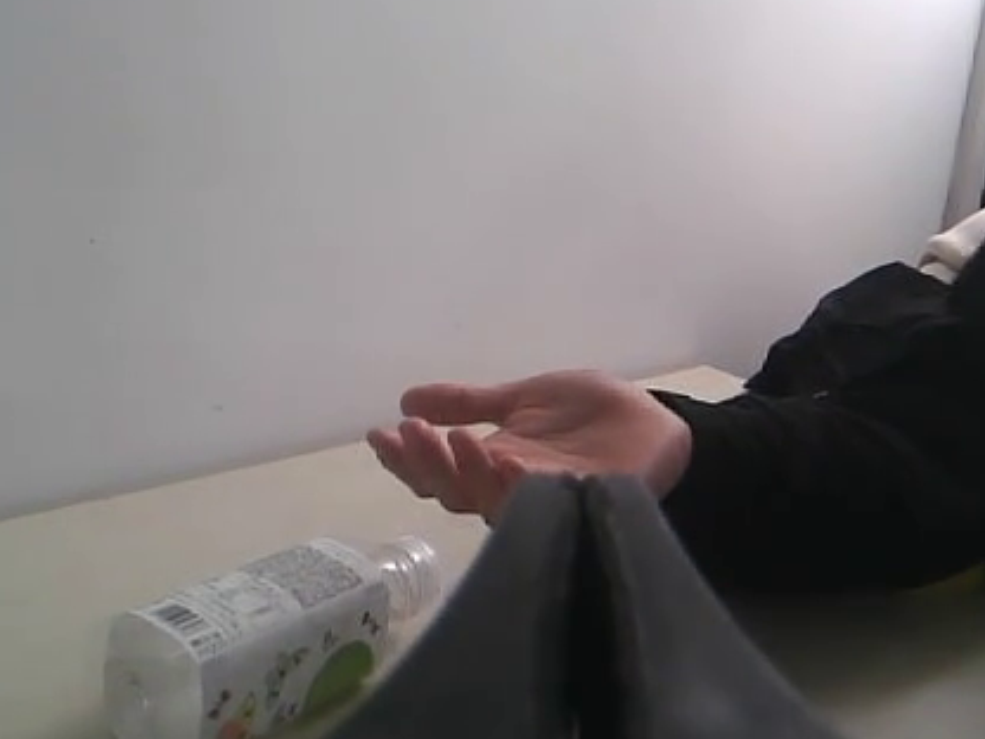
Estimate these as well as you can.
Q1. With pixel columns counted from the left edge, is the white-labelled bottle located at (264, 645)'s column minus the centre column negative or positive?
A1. Negative

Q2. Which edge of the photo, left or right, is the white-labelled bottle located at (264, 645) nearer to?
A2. Left

